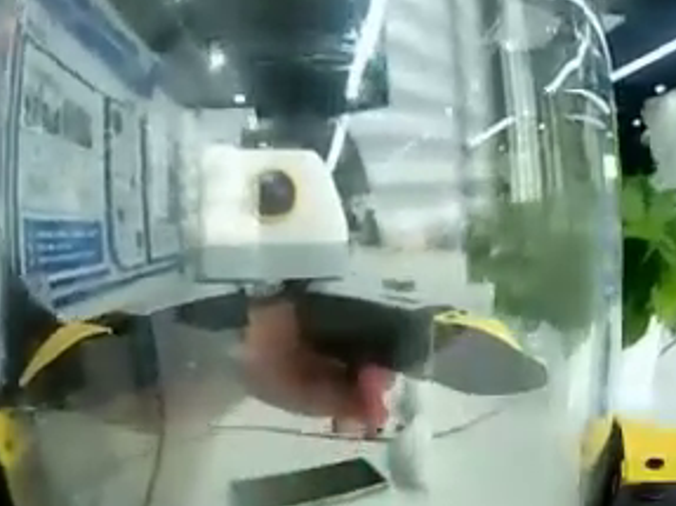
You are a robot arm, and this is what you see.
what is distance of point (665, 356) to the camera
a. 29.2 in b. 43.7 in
a.
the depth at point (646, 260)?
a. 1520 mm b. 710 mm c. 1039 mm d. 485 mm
d.
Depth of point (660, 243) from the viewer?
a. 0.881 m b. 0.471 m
b.
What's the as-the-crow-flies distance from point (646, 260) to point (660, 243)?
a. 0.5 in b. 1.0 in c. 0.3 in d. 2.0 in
b.
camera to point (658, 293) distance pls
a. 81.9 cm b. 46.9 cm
b.
